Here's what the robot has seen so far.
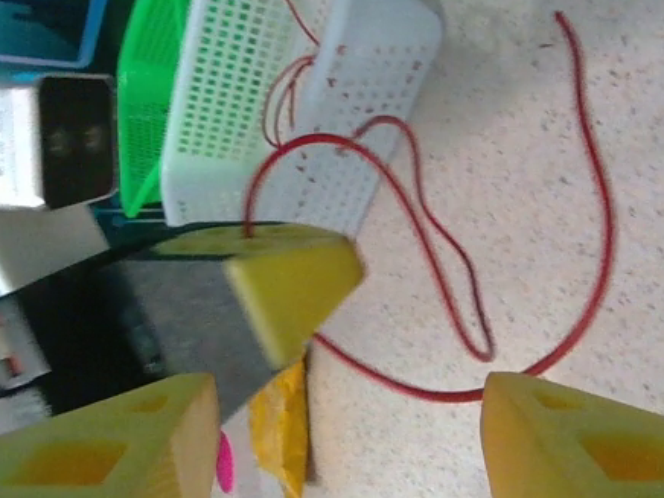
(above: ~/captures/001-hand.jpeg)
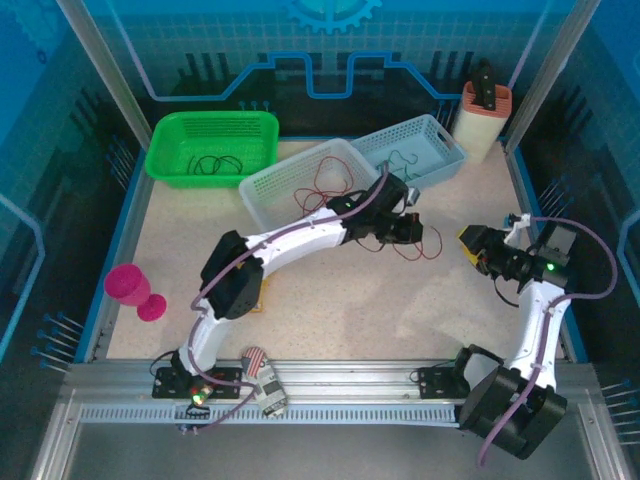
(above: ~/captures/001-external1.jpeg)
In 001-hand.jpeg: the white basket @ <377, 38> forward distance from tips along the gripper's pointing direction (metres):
0.277
